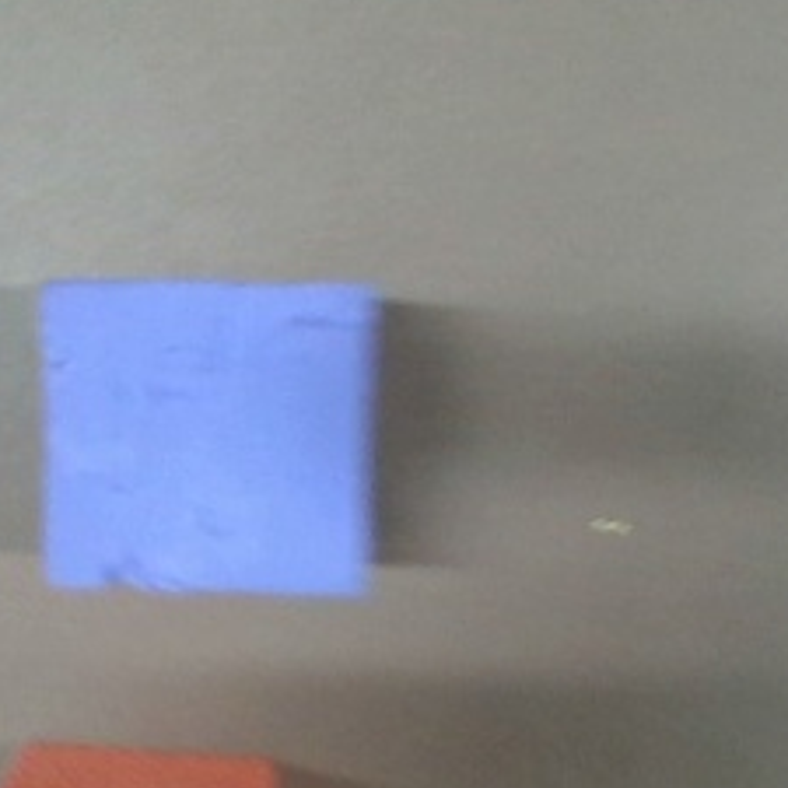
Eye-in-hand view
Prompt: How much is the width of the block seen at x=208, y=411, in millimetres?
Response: 60 mm

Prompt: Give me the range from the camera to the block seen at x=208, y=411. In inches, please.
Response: 9.9 in

